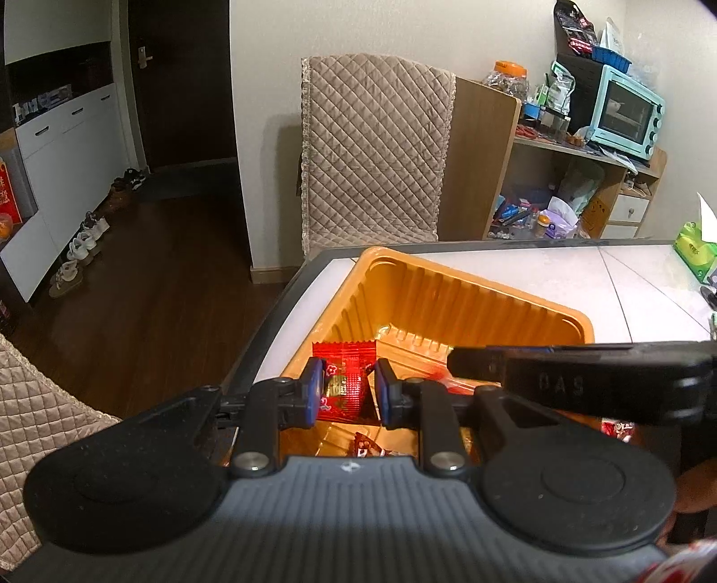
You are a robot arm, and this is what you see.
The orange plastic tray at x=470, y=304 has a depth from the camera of 11 inches.
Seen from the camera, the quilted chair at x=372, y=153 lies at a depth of 35 inches.
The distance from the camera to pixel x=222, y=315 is 51 inches.
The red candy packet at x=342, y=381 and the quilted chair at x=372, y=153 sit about 34 inches from each other.
